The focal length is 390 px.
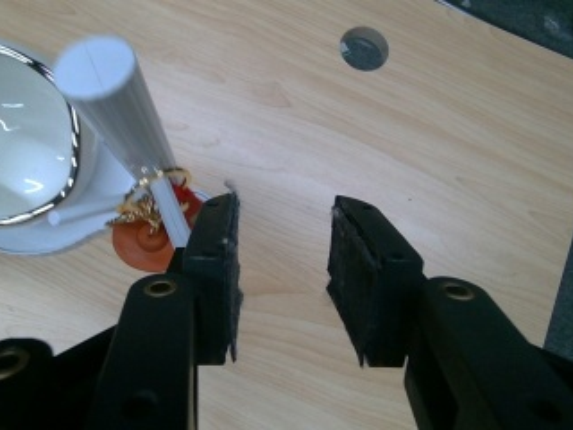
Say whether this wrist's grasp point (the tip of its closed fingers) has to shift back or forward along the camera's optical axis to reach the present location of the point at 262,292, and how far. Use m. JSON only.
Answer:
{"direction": "forward", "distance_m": 0.224}

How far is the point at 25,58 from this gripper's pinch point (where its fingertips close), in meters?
0.242

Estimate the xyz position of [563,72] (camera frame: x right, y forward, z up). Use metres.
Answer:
(0.276, 0.413, 0.143)

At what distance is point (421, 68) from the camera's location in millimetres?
396

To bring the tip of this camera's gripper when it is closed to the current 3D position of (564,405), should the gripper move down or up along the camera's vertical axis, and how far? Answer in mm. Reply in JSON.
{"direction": "down", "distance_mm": 17}

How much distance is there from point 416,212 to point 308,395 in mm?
189

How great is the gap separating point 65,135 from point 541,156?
0.441m

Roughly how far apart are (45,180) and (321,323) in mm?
270

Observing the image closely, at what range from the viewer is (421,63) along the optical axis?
39.7cm

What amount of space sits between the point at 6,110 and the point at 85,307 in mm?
170

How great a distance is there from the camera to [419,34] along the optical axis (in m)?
0.401

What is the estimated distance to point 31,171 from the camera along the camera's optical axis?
1.043ft

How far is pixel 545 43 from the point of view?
1.209m

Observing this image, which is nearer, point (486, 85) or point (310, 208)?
point (310, 208)

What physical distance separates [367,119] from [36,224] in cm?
31.2

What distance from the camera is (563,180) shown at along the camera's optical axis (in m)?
0.396

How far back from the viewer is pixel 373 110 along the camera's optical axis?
0.383 m

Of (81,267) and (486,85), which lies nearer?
(81,267)

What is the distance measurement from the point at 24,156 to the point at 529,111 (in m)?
0.474

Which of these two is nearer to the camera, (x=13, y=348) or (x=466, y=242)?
(x=13, y=348)

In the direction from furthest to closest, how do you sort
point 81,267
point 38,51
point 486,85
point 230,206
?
point 486,85 > point 38,51 > point 81,267 > point 230,206

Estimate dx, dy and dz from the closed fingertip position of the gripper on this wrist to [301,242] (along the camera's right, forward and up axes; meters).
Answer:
(0.014, 0.238, -0.018)

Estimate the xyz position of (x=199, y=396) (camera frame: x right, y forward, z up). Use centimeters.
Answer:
(-7.2, 31.5, -15.0)

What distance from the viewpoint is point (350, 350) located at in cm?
33.9

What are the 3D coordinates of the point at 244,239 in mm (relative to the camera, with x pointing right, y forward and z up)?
(-38, 343, -21)

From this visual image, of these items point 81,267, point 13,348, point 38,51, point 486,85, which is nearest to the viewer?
point 13,348

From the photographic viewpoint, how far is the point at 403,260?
0.076m
